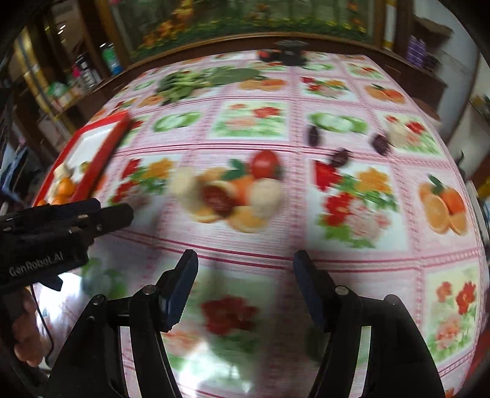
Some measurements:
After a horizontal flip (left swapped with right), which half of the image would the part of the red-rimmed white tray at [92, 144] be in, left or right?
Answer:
Right.
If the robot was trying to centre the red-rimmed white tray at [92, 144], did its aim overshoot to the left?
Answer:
No.
